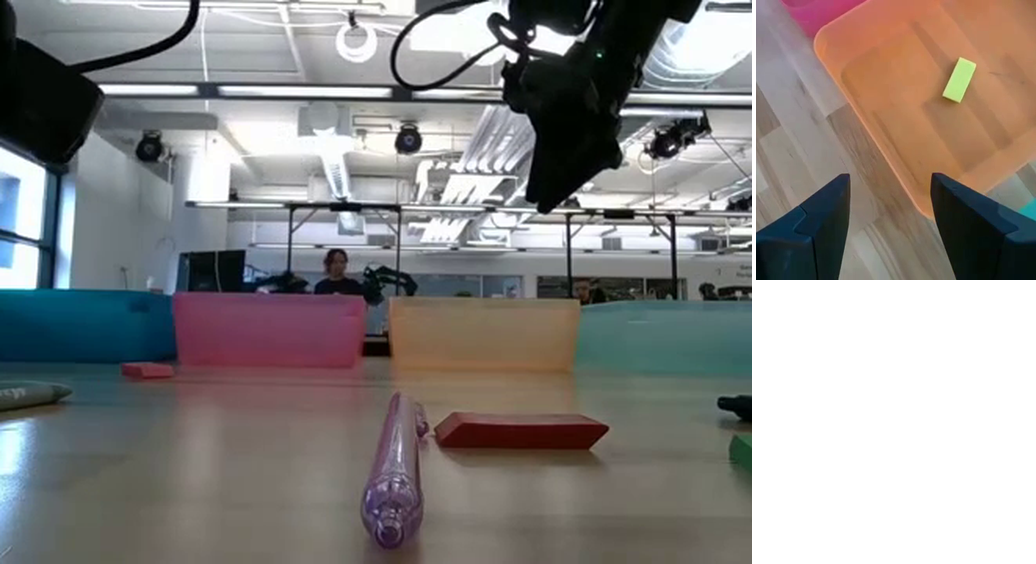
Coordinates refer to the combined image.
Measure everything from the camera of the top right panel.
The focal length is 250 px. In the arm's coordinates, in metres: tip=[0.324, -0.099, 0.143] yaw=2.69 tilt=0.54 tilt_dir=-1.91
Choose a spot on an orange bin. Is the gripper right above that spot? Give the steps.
Orange bin: pixel (880, 109)
Spot straight below the gripper: (891, 184)
Gap right in the image ≈ -0.010 m
Gap up in the image ≈ 0.080 m
Image right, in the arm's axes = (cos(yaw), sin(yaw)) = (cos(2.69), sin(2.69)) = (-0.900, 0.436)
Image up, in the arm's axes = (-sin(yaw), cos(yaw)) = (-0.436, -0.900)
Move = gap right × image right + gap up × image up = -0.010 × (-0.900, 0.436) + 0.080 × (-0.436, -0.900) = (-0.026, -0.076) m
New position = tip + move = (0.324, -0.099) + (-0.026, -0.076) = (0.298, -0.175) m
Distance to move = √((-0.026)² + (-0.076)²) = 0.080 m
Lined up (within 0.02 m)? 0.080 ≥ 0.02, so no
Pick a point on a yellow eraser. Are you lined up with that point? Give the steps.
Yellow eraser: pixel (958, 80)
Spot straight below the gripper: (891, 184)
Gap right in the image ≈ 0.072 m
Gap up in the image ≈ 0.107 m
Image right, in the arm's axes = (cos(yaw), sin(yaw)) = (cos(2.69), sin(2.69)) = (-0.900, 0.436)
Image up, in the arm's axes = (-sin(yaw), cos(yaw)) = (-0.436, -0.900)
Move = gap right × image right + gap up × image up = 0.072 × (-0.900, 0.436) + 0.107 × (-0.436, -0.900) = (-0.111, -0.065) m
New position = tip + move = (0.324, -0.099) + (-0.111, -0.065) = (0.213, -0.164) m
Distance to move = √((-0.111)² + (-0.065)²) = 0.129 m
Lined up (within 0.02 m)? 0.129 ≥ 0.02, so no
